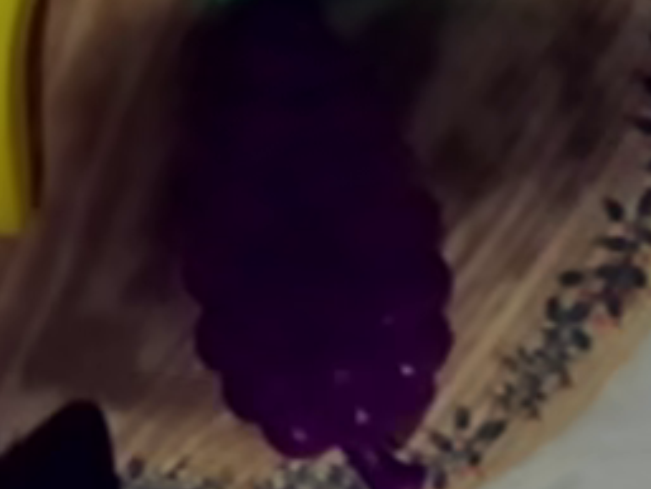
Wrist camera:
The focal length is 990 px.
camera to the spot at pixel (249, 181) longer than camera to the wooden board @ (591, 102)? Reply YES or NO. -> NO
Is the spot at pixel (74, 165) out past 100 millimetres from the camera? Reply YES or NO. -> YES
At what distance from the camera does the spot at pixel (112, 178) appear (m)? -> 0.257
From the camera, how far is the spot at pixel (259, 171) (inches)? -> 8.6
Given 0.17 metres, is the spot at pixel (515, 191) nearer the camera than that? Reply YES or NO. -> NO
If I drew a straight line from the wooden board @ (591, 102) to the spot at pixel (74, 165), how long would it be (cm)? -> 13.9
